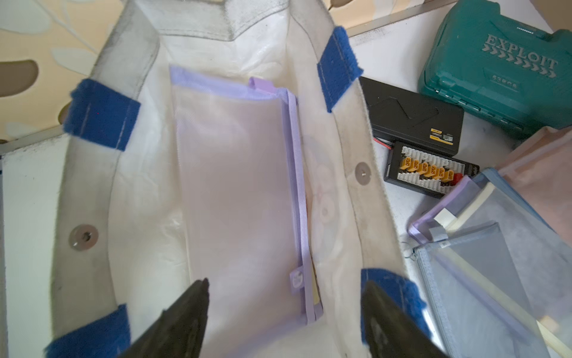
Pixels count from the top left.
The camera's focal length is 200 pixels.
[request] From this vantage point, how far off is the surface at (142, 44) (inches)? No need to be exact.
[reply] 6in
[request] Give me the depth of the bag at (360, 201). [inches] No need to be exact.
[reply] 5in
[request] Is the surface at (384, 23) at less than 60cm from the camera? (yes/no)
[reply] yes
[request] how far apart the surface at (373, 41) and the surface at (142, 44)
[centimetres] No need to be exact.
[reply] 41cm
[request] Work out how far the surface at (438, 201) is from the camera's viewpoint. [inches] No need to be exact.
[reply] 12in
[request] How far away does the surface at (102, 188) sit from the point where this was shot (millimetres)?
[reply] 138mm
